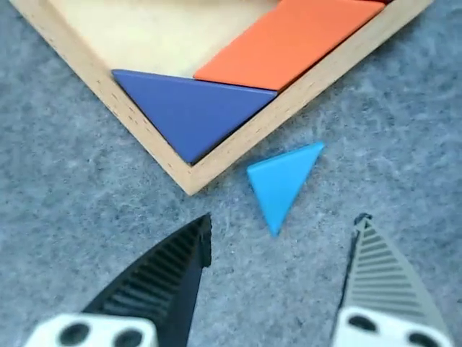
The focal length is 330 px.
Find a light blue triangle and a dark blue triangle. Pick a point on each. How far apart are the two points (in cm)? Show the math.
Light blue triangle: at (281, 181), depth ~ 14.0 cm
Dark blue triangle: at (191, 108), depth ~ 13.2 cm
Difference in the image plane ~ 4.8 cm
Depth difference = 14.0 - 13.2 = 0.8 cm
Total distance = sqrt(difference in the image plane**2 + depth difference**2) = sqrt(4.8**2 + 0.8**2) = 4.9 cm
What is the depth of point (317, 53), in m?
0.123
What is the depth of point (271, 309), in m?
0.167
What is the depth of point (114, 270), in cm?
16.7
